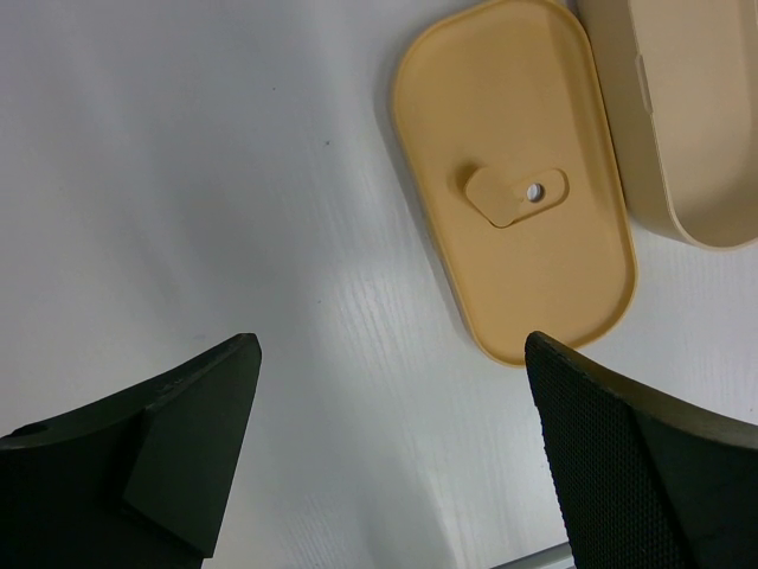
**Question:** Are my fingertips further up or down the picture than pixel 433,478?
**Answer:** up

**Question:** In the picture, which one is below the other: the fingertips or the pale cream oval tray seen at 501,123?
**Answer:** the fingertips

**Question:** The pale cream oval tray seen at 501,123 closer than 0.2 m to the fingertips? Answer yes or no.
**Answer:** yes

